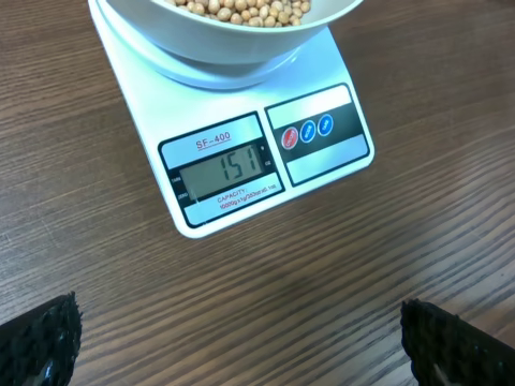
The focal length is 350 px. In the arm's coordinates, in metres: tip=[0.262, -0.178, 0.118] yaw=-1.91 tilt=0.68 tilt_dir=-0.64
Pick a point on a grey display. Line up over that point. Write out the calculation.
Grey display: at (227, 166)
Going straight down, the gripper lands at: (199, 283)
Gap right in the picture ≈ 0.013 m
Gap up in the picture ≈ 0.072 m
Picture right, in the arm's axes = (cos(yaw), sin(yaw)) = (cos(-1.91), sin(-1.91)) = (-0.333, -0.943)
Picture up, in the arm's axes = (-sin(yaw), cos(yaw)) = (0.943, -0.333)
Move = gap right × picture right + gap up × picture up = 0.013 × (-0.333, -0.943) + 0.072 × (0.943, -0.333) = (0.064, -0.036) m
New position = tip + move = (0.262, -0.178) + (0.064, -0.036) = (0.326, -0.214) m
Length of the move = √(0.064² + (-0.036)²) = 0.073 m
Lined up before moving (within 0.02 m)? 0.073 ≥ 0.02, so no
